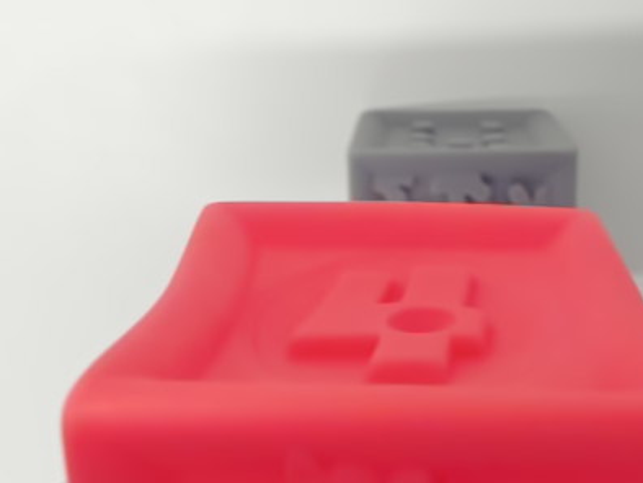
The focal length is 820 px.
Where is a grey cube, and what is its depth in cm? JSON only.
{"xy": [506, 155], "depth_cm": 19.0}
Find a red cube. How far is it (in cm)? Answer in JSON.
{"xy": [350, 482], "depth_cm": 7.0}
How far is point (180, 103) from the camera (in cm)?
24.0
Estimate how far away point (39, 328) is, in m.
0.260
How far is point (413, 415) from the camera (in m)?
0.068
